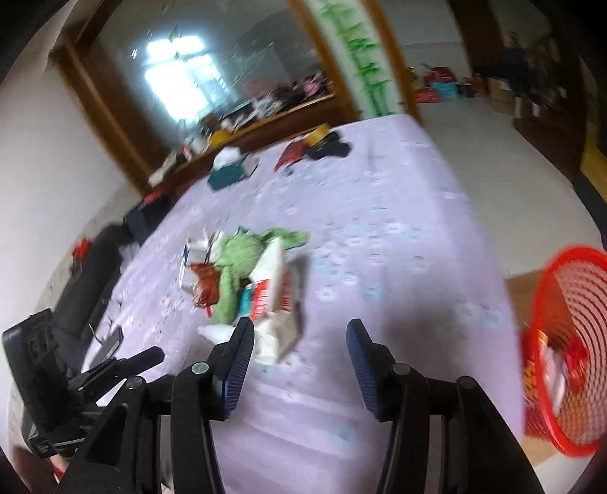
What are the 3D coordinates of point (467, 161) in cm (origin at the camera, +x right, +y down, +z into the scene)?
(139.9, -84.2, 142.4)

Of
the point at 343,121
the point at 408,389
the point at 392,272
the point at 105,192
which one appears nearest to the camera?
the point at 408,389

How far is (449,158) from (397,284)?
199.5 centimetres

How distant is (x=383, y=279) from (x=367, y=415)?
0.138 meters

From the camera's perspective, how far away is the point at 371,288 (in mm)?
235

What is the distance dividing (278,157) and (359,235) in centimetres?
46.2

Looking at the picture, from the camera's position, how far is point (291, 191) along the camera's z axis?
45.7 centimetres

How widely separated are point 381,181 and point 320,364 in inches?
11.85

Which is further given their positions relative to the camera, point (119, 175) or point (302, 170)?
point (119, 175)

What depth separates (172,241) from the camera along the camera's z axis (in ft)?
1.907

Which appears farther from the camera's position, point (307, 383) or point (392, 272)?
point (392, 272)

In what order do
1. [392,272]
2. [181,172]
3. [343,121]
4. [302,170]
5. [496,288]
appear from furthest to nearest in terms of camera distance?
[181,172], [343,121], [302,170], [392,272], [496,288]

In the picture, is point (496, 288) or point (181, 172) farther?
point (181, 172)

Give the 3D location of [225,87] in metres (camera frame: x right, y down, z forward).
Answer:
(-0.362, -0.853, 0.858)

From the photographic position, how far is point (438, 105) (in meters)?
2.395

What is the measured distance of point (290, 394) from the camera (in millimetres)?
195

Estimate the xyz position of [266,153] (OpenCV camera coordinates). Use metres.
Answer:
(-0.111, -0.363, 0.712)

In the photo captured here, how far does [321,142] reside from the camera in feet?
1.758

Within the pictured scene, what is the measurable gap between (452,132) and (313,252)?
2.563m

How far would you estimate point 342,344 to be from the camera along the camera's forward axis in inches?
8.21

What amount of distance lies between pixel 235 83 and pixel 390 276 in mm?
1128

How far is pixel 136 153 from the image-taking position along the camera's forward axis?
108.9 cm

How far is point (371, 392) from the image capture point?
0.072 meters
